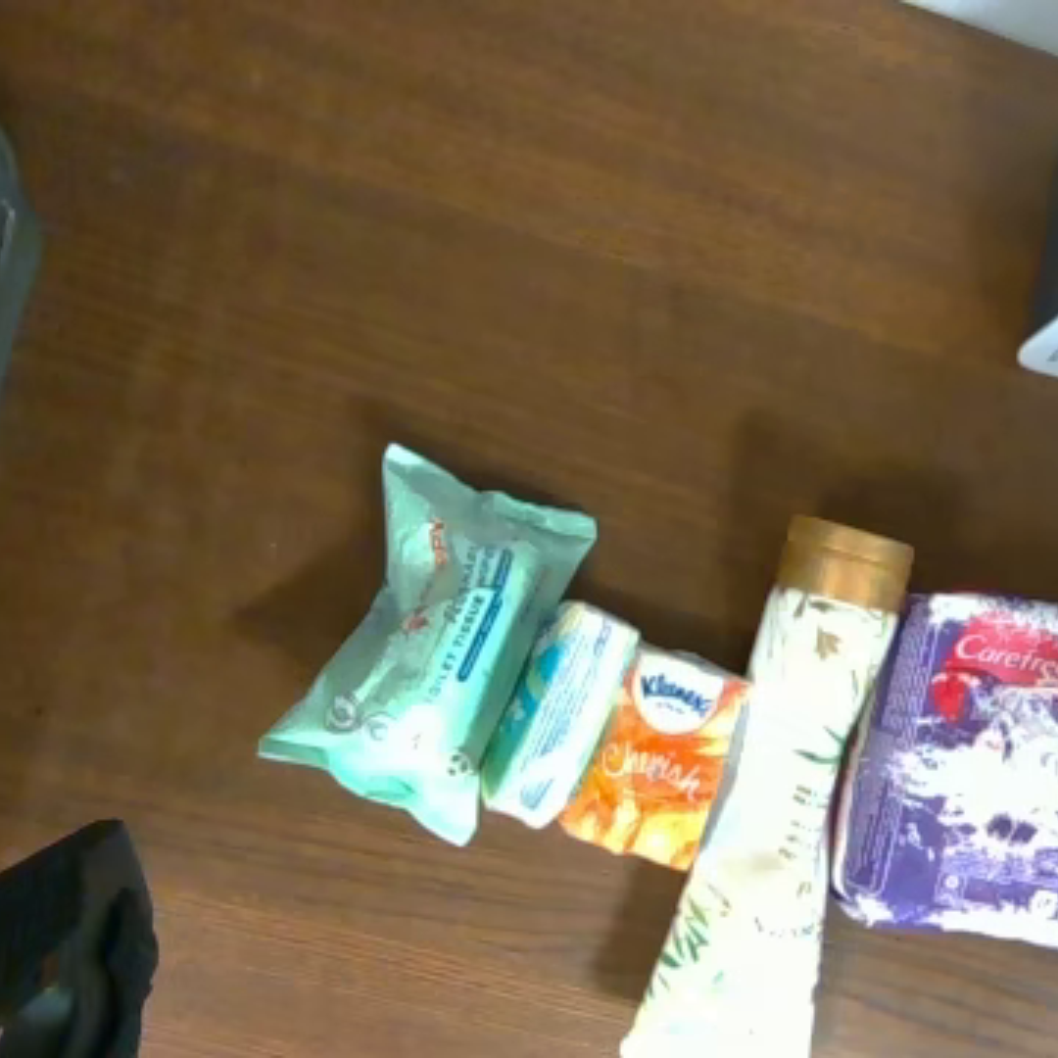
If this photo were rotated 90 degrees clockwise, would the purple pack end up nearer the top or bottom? bottom
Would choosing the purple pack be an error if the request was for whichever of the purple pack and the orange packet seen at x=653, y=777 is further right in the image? no
